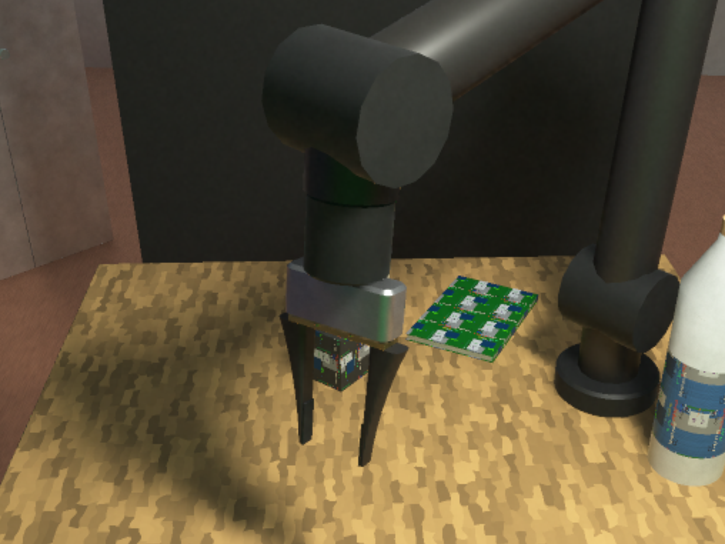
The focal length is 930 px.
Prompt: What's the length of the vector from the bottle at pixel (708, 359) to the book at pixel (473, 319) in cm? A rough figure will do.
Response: 43

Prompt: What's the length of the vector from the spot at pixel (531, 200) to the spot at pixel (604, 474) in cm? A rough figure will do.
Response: 88

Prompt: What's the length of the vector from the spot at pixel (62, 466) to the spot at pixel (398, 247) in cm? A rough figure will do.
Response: 94

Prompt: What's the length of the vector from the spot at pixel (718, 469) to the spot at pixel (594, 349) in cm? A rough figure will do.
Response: 21

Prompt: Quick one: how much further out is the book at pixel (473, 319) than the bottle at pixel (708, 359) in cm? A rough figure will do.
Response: 38

